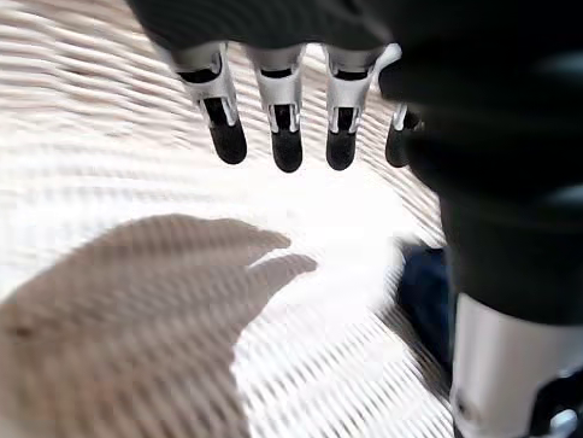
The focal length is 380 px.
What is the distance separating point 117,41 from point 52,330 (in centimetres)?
12.3

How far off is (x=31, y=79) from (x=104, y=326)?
0.105 meters

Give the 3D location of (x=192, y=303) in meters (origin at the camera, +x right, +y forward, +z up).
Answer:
(-0.037, 0.139, -0.032)

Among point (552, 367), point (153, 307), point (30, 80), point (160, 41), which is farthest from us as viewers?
point (30, 80)

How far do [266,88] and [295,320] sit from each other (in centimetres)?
9.4

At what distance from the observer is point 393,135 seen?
0.162 metres

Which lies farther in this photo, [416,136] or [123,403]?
[123,403]

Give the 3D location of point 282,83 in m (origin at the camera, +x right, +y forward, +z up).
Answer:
(-0.003, 0.131, 0.044)

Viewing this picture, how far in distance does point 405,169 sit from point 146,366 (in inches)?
10.06

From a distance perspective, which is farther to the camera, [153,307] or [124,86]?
[124,86]

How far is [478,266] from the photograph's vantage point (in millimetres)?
60

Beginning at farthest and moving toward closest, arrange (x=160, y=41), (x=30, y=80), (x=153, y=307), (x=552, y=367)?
(x=30, y=80), (x=153, y=307), (x=160, y=41), (x=552, y=367)

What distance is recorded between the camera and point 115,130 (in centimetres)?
17.4

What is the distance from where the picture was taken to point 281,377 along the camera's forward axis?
0.455ft

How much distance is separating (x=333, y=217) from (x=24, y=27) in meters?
0.166

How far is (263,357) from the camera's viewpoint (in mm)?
140

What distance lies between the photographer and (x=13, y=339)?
100 millimetres

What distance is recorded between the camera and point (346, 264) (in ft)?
0.702

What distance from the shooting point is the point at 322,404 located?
141 millimetres

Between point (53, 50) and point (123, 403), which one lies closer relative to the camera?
point (123, 403)

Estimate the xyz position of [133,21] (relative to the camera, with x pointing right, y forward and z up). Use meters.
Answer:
(-0.066, 0.170, 0.081)

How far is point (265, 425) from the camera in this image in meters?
0.122

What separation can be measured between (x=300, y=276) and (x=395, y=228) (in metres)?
0.115
